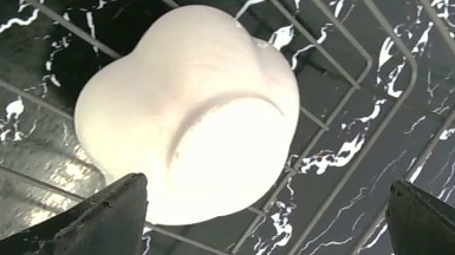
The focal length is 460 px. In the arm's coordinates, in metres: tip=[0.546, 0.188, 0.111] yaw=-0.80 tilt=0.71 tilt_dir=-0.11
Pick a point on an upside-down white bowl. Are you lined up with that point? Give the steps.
Upside-down white bowl: pixel (188, 129)
Spot straight below the gripper: (223, 153)
Error right in the image ≈ -0.012 m
Error up in the image ≈ 0.012 m
Image right, in the arm's axes = (cos(yaw), sin(yaw)) = (cos(-0.80), sin(-0.80)) = (0.697, -0.717)
Image up, in the arm's axes = (-sin(yaw), cos(yaw)) = (0.717, 0.697)
Move = error right × image right + error up × image up = -0.012 × (0.697, -0.717) + 0.012 × (0.717, 0.697) = (0.000, 0.017) m
Goal = tip + move = (0.546, 0.188) + (0.000, 0.017) = (0.546, 0.205) m
Length of the move = √(0.000² + 0.017²) = 0.017 m
Lined up (within 0.02 m)? 0.017 < 0.02, so yes
